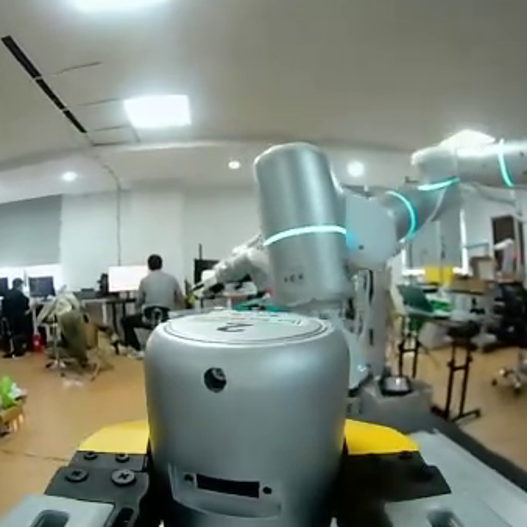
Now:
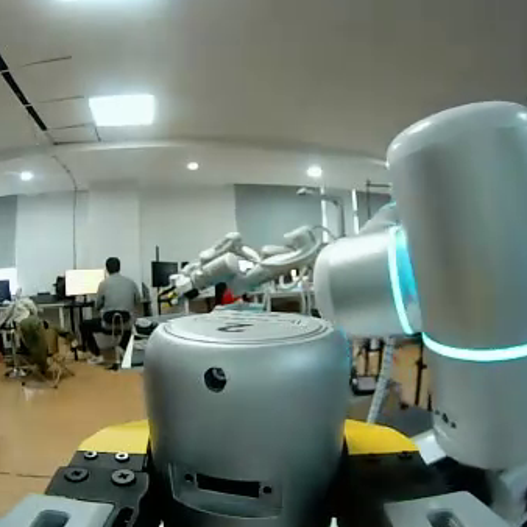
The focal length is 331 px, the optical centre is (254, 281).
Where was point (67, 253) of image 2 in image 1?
[111, 250]
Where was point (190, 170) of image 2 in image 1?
[232, 169]
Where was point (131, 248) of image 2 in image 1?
[175, 246]
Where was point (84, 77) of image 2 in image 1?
[116, 81]
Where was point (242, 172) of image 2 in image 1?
hidden
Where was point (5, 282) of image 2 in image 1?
[49, 279]
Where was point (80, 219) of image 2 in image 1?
[124, 217]
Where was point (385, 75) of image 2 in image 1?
[416, 67]
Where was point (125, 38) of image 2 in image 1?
[151, 42]
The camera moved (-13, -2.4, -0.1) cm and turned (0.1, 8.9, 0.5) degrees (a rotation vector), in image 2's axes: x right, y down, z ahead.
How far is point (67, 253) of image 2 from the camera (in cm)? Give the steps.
Match in image 1: (111, 250)
Lens distortion: too large to triangulate
Depth by eye: about 418.5 cm
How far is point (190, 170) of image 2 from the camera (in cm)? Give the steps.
Match in image 1: (232, 169)
Lens distortion: too large to triangulate
Depth by eye: about 437.5 cm
